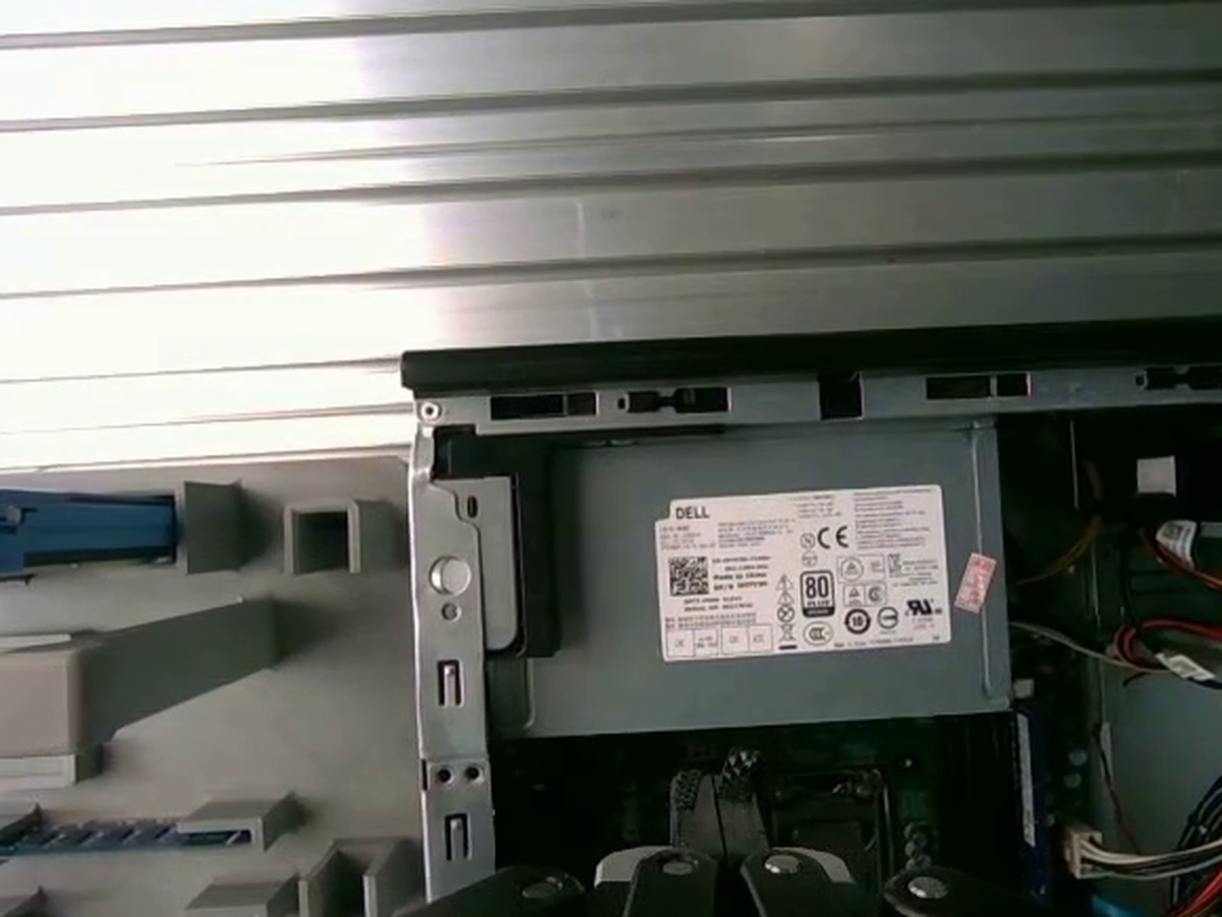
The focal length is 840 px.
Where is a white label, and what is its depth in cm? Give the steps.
Pixel: (829, 568)
Opposite edges: (657, 581), (946, 564)
Size in the image = sqrt((946 - 657)^2 + (581 - 564)^2) = 289 px
Real size ≈ 7.6 cm
Depth = focal length * real size / size in the image = 840 * 7.6 / 289 = 22.1 cm
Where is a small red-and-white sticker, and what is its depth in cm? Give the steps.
Pixel: (974, 587)
Opposite edges: (966, 611), (984, 557)
Size in the image = sqrt((984 - 966)^2 + (611 - 557)^2) = 57 px
Real size ≈ 1.5 cm
Depth = focal length * real size / size in the image = 840 * 1.5 / 57 = 22.1 cm
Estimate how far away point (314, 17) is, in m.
0.380
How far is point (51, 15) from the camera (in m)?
0.377
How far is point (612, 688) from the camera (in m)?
0.218
